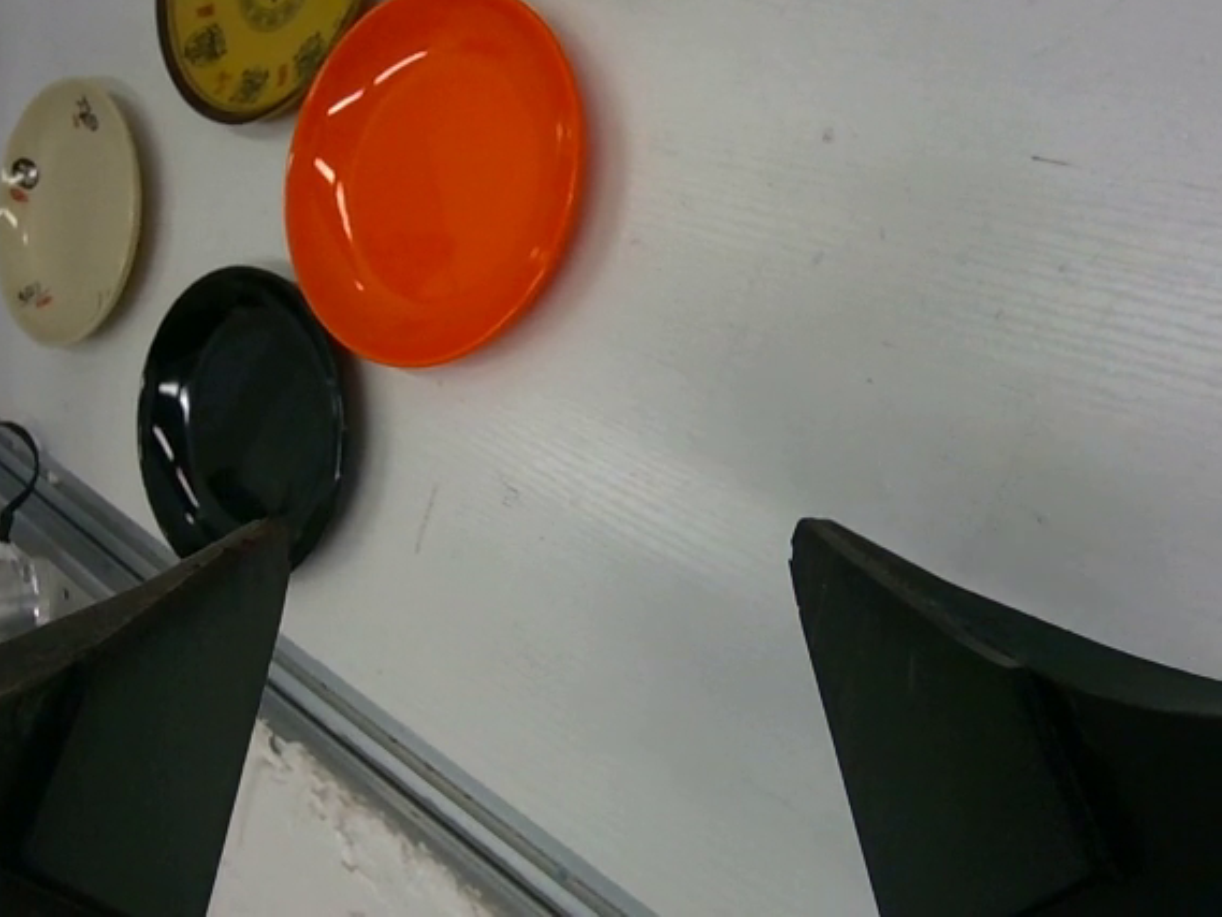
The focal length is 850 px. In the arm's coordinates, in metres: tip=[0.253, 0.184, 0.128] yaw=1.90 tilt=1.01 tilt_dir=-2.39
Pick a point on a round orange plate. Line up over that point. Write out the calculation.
Round orange plate: at (437, 149)
Spot straight below the gripper: (783, 493)
Error right in the image ≈ -0.134 m
Error up in the image ≈ 0.134 m
Image right, in the arm's axes = (cos(yaw), sin(yaw)) = (cos(1.90), sin(1.90)) = (-0.323, 0.946)
Image up, in the arm's axes = (-sin(yaw), cos(yaw)) = (-0.946, -0.323)
Move = error right × image right + error up × image up = -0.134 × (-0.323, 0.946) + 0.134 × (-0.946, -0.323) = (-0.083, -0.170) m
Goal = tip + move = (0.253, 0.184) + (-0.083, -0.170) = (0.170, 0.014) m
Length of the move = √((-0.083)² + (-0.170)²) = 0.189 m
Lined up before the move (within 0.02 m)? 0.189 ≥ 0.02, so no
